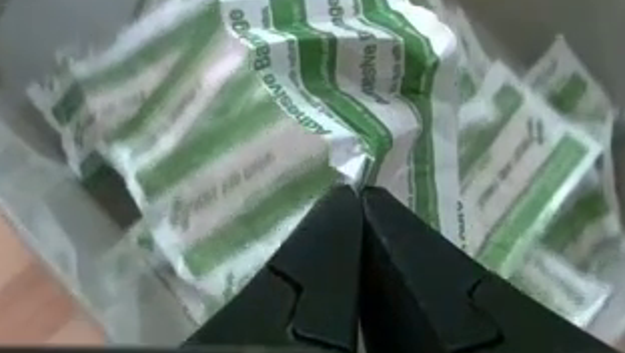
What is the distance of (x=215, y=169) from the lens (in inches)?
6.32

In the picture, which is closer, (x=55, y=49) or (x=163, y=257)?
(x=163, y=257)

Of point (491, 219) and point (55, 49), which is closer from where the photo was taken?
point (491, 219)

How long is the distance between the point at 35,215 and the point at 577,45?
14.3cm

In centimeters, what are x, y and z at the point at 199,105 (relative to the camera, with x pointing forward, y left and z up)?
(17.2, 3.0, 1.9)

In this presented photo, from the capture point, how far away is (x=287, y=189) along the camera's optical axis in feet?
0.499

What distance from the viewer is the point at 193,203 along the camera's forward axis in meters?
0.160

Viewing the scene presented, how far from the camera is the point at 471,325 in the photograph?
6.5 cm

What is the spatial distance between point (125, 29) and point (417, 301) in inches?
5.93

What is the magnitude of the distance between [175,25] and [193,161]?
1.77 inches

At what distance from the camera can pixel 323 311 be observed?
0.067 metres

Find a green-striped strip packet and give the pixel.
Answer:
[337,69]

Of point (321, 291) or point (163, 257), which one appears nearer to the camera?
point (321, 291)

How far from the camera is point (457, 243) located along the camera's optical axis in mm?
152

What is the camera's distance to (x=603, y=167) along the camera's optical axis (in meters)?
0.162

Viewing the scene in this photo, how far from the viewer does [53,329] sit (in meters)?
0.187

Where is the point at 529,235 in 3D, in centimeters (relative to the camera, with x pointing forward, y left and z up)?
(15.5, -5.1, -1.4)

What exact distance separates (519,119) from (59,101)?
0.413ft
